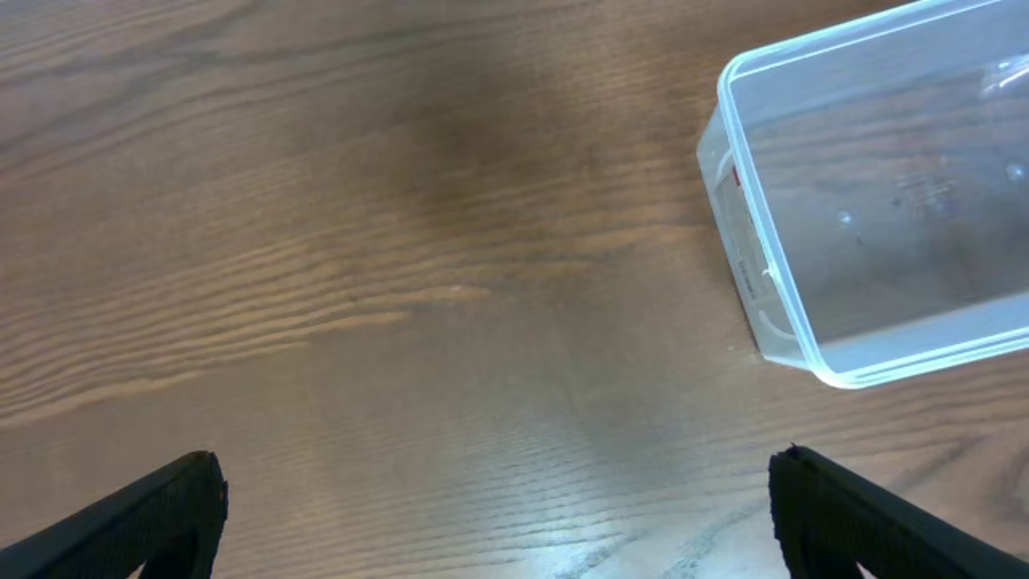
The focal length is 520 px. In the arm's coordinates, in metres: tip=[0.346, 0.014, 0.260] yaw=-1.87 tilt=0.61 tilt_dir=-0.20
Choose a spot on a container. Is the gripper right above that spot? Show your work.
Container: pixel (862, 153)
Going straight down, the gripper lands at: (540, 398)
Gap right in the picture ≈ 0.228 m
Gap up in the picture ≈ 0.173 m
Picture right, in the arm's axes = (cos(yaw), sin(yaw)) = (cos(-1.87), sin(-1.87)) = (-0.295, -0.956)
Picture up, in the arm's axes = (-sin(yaw), cos(yaw)) = (0.956, -0.295)
Move = gap right × picture right + gap up × picture up = 0.228 × (-0.295, -0.956) + 0.173 × (0.956, -0.295) = (0.098, -0.269) m
Goal = tip + move = (0.346, 0.014) + (0.098, -0.269) = (0.444, -0.255) m
Length of the move = √(0.098² + (-0.269)²) = 0.286 m
Lined up (within 0.02 m)? 0.286 ≥ 0.02, so no
